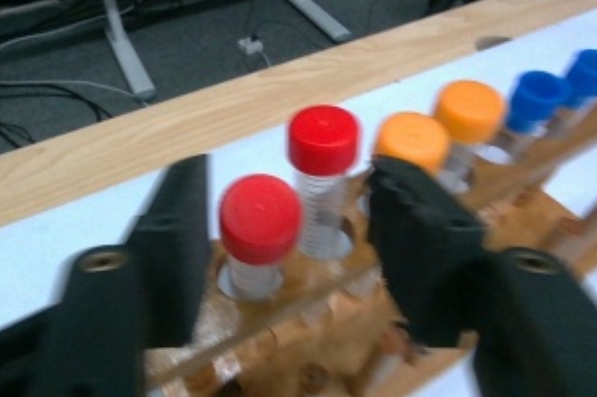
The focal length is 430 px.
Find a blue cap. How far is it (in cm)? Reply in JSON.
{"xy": [540, 91], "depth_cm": 15.0}
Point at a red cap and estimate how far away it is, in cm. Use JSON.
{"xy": [261, 202], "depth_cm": 10.4}
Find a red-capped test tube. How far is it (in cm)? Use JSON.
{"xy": [323, 125], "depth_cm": 12.0}
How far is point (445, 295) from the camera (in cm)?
7.3
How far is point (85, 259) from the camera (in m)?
0.070
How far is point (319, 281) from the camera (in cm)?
14.2
